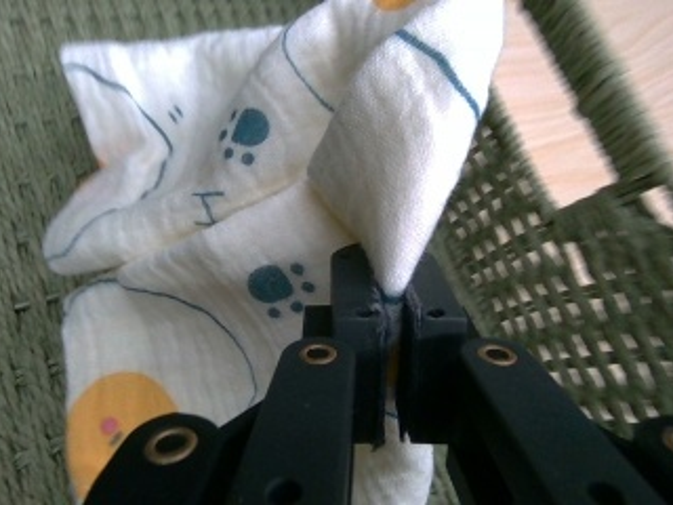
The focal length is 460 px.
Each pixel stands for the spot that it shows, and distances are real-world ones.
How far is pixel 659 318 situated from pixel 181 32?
0.800 ft

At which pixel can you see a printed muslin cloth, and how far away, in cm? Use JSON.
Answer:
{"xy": [207, 211], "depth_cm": 15.6}

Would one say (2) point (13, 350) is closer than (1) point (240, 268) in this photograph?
No

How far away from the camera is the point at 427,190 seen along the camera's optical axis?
8.8cm

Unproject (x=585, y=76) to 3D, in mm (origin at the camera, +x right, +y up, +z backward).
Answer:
(83, 58, -150)

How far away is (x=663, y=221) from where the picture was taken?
0.144 m

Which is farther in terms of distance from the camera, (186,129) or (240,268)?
(186,129)

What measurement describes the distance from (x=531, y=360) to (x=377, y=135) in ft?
0.166

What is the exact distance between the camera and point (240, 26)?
0.244m

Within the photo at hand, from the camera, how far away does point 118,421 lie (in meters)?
0.139

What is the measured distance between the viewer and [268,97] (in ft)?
0.496

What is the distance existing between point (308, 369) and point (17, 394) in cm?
14.6

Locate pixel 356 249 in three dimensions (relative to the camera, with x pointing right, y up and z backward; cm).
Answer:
(0.5, 0.1, -11.5)

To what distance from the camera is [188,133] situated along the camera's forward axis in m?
0.188

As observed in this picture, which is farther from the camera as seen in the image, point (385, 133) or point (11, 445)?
point (11, 445)

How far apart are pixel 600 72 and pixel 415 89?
0.311 feet

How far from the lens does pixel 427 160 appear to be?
87 mm

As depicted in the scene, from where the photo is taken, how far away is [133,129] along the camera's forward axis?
18.6 cm
